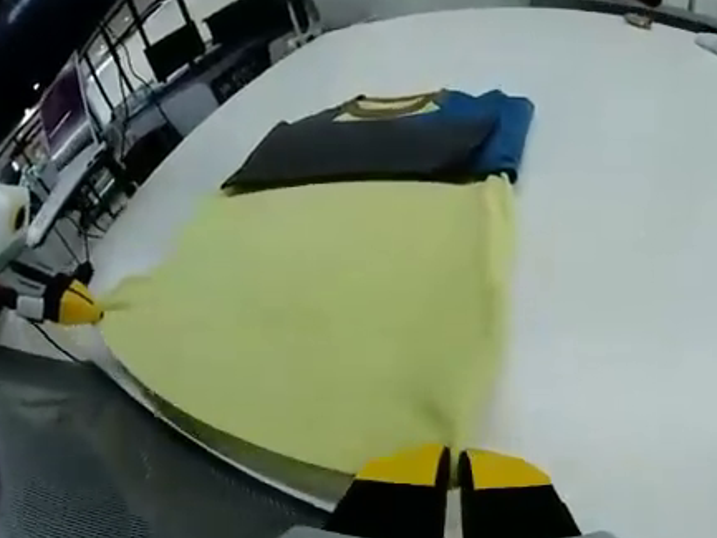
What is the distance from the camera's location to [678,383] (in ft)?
0.397

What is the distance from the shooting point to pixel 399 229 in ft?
0.847

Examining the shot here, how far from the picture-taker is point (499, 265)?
20.6cm

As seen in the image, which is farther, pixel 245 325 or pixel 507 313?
pixel 245 325

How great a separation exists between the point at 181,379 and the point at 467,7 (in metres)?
2.784

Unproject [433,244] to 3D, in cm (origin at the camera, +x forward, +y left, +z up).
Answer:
(23.8, -5.1, 1.7)

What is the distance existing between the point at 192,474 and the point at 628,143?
0.462 meters

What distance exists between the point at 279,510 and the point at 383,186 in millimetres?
259

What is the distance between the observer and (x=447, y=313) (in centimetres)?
19.6

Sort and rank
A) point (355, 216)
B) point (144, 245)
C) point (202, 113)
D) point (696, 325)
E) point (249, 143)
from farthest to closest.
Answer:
point (202, 113), point (249, 143), point (144, 245), point (355, 216), point (696, 325)

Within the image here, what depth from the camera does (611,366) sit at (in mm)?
145

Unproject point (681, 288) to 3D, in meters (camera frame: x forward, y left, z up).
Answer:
(0.150, -0.200, -0.010)

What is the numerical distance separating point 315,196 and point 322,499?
254 mm

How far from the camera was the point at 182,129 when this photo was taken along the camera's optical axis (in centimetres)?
218.7

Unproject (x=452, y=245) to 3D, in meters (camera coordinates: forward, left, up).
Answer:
(0.230, -0.063, 0.016)

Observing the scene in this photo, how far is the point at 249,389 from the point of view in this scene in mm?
207

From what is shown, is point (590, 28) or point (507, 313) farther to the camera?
point (590, 28)

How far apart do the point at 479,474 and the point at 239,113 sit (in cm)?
75.1

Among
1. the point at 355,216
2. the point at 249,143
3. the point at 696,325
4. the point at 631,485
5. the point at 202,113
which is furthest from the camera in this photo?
the point at 202,113

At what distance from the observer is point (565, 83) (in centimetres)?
35.2

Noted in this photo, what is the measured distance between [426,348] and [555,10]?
1035 millimetres

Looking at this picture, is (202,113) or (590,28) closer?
(590,28)

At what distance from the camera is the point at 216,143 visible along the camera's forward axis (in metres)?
0.577
